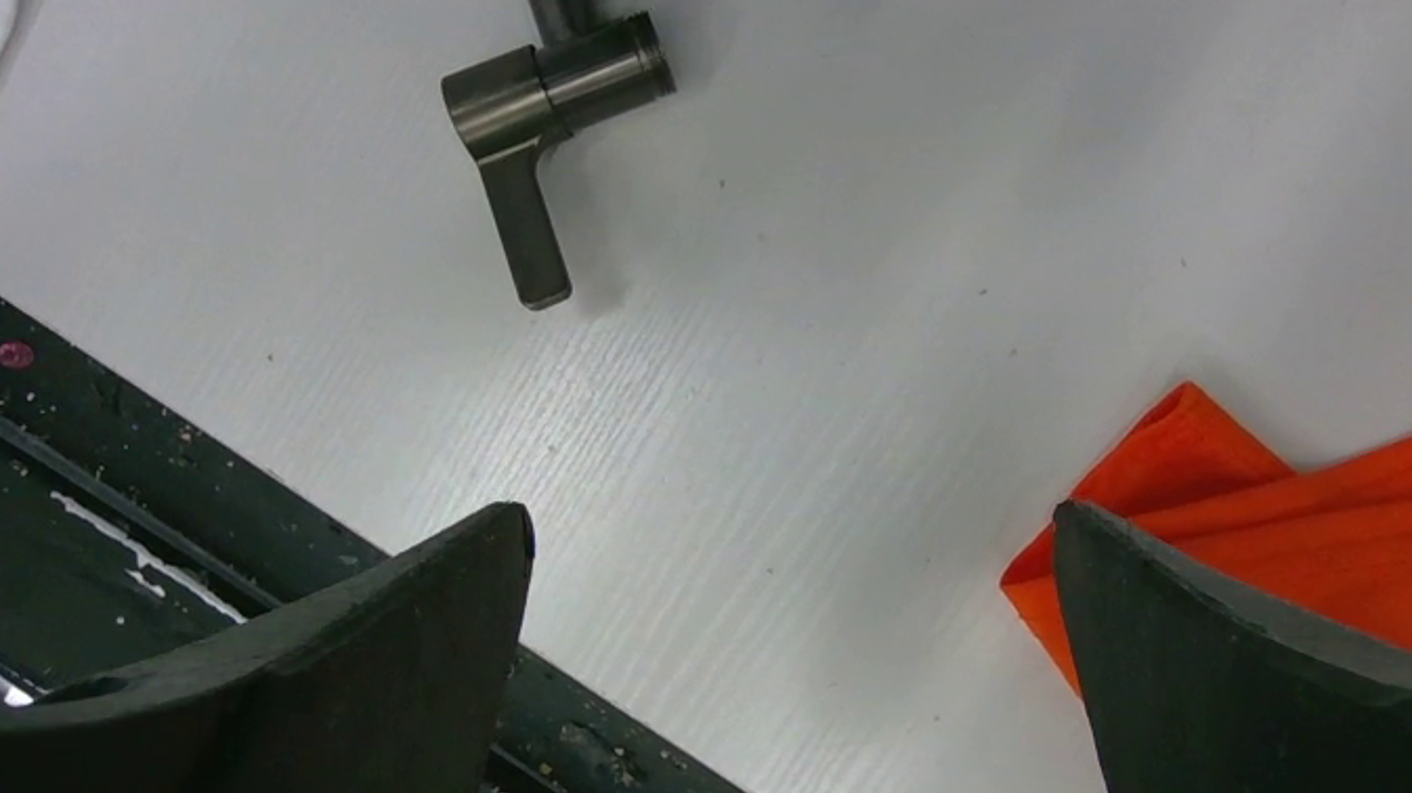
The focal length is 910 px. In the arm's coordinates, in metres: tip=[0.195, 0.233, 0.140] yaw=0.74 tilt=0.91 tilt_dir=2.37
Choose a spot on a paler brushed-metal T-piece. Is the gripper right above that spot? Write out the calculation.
Paler brushed-metal T-piece: at (538, 93)
Where the gripper would land: (825, 477)
Gap right in the picture ≈ -0.082 m
Gap up in the picture ≈ 0.112 m
Picture right, in the arm's axes = (cos(yaw), sin(yaw)) = (cos(0.74), sin(0.74)) = (0.738, 0.674)
Picture up, in the arm's axes = (-sin(yaw), cos(yaw)) = (-0.674, 0.738)
Move = gap right × picture right + gap up × picture up = -0.082 × (0.738, 0.674) + 0.112 × (-0.674, 0.738) = (-0.136, 0.027) m
Goal = tip + move = (0.195, 0.233) + (-0.136, 0.027) = (0.059, 0.260) m
Distance to move = √((-0.136)² + 0.027²) = 0.139 m
Lined up (within 0.02 m)? 0.139 ≥ 0.02, so no
